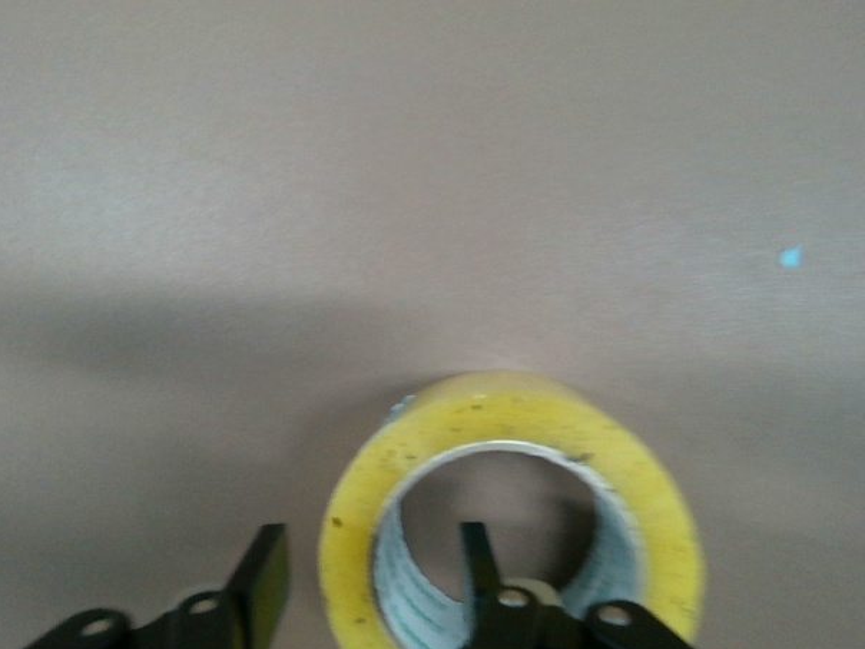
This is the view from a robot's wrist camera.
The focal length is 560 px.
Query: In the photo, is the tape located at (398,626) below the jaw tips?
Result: yes
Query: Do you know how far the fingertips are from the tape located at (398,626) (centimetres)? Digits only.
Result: 2.3
